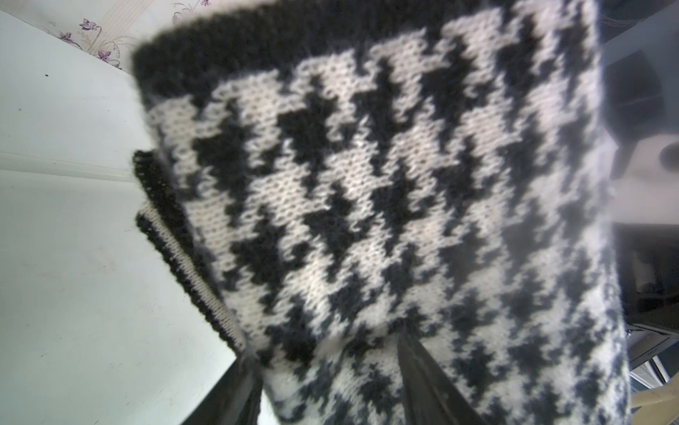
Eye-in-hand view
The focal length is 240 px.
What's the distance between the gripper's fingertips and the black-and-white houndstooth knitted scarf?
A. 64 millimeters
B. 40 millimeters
A

